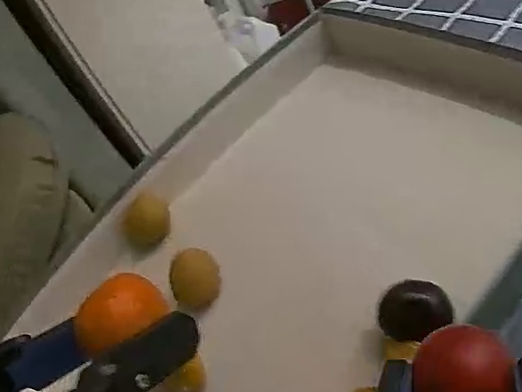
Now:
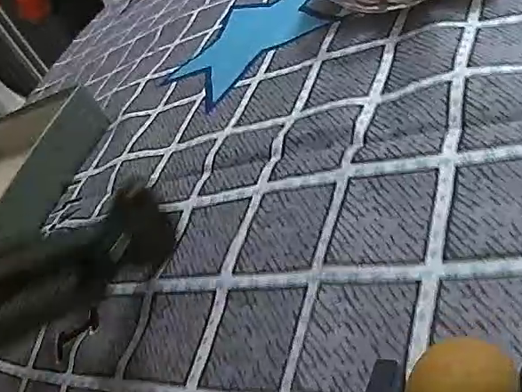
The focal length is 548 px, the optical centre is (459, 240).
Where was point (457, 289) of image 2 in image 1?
out of view
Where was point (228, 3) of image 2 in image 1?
out of view
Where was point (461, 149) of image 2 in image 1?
out of view
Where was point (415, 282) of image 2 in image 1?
out of view
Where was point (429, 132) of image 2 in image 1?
out of view
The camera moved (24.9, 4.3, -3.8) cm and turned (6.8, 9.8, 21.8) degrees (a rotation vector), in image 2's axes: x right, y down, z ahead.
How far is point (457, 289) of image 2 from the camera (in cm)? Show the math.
In image 1: out of view, so can't triangulate
Estimated depth: about 15.3 cm
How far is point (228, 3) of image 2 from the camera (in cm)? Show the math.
In image 1: out of view, so can't triangulate
Estimated depth: about 35.8 cm
